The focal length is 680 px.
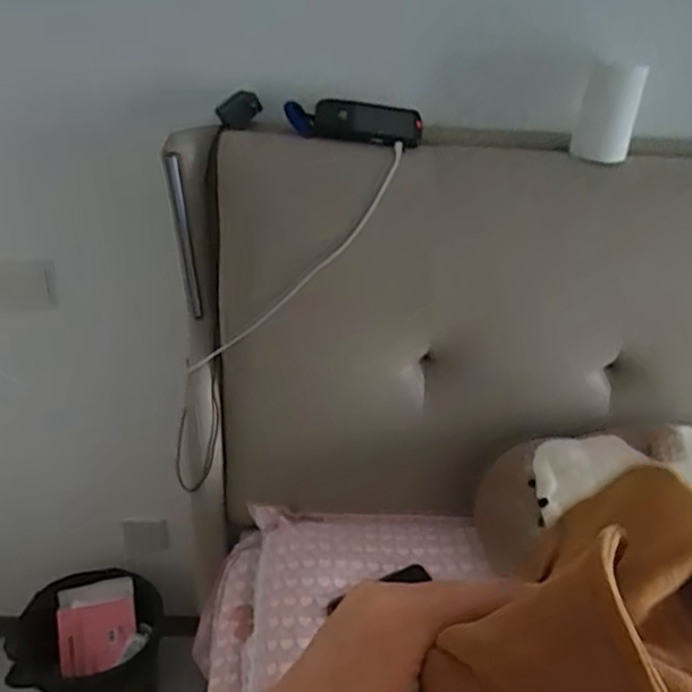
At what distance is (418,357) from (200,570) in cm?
77.0

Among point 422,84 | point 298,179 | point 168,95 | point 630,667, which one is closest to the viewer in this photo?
point 630,667

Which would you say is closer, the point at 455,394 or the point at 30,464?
the point at 455,394

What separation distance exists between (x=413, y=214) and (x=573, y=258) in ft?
0.818

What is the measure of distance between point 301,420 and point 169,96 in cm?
49.2

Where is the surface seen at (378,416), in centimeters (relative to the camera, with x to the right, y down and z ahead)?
(5.0, 10.9, 104.2)

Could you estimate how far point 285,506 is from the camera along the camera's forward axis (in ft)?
3.665

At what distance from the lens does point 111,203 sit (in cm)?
111.5

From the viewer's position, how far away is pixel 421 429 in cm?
106.4

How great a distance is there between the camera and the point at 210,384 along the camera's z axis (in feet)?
3.396

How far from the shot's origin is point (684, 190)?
0.984 m

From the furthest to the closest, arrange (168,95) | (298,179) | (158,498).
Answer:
1. (158,498)
2. (298,179)
3. (168,95)

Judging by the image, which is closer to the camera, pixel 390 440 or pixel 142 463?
pixel 390 440

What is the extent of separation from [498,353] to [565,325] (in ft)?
0.361

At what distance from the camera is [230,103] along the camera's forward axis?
952mm

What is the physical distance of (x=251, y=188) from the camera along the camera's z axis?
103.4 cm

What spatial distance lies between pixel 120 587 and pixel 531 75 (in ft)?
4.203

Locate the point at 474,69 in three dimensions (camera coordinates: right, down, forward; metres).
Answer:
(0.230, -0.494, 1.212)

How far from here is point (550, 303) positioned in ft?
3.304

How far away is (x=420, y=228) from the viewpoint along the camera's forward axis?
95.2 centimetres

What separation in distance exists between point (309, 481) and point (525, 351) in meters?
0.400

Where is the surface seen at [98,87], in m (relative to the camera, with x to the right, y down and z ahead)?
(-0.301, -0.314, 0.825)

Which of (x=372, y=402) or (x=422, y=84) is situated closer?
(x=372, y=402)
